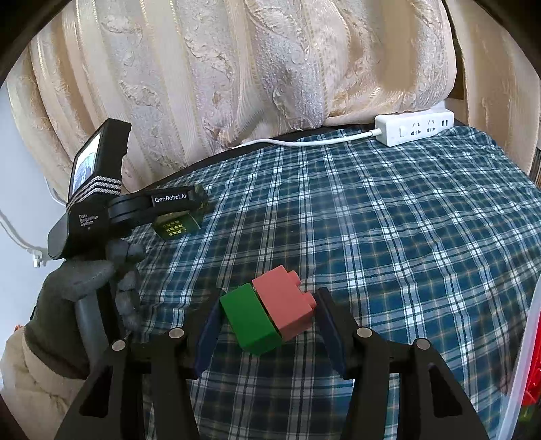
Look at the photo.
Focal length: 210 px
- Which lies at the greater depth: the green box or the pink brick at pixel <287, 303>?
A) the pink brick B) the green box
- B) the green box
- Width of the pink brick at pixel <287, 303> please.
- 0.8 in.
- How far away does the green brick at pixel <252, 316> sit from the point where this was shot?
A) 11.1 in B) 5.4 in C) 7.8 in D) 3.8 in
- D) 3.8 in
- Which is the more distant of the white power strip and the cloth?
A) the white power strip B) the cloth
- A) the white power strip
